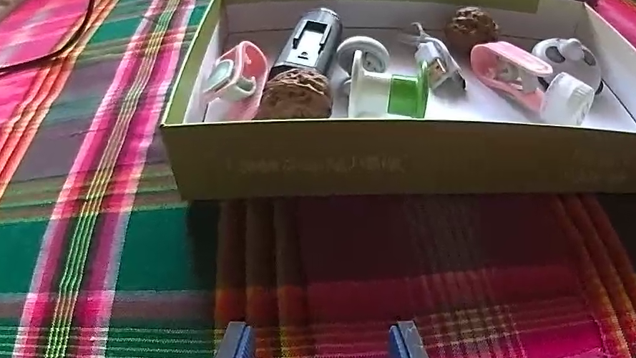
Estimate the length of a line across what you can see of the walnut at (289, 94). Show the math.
Real size: about 2.8 cm
Endpoints: (262, 94), (331, 94)
Size in the image = 331 - 262 = 69 px
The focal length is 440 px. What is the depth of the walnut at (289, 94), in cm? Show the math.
Distance = focal length * real size / size in the image = 440 * 2.8 / 69 = 17.9 cm
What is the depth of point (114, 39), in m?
0.26
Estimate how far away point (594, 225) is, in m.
0.16
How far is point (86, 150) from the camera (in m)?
0.19
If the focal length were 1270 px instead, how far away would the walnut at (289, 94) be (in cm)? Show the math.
Distance = focal length * real size / size in the image = 1270 * 2.8 / 69 = 51.5 cm
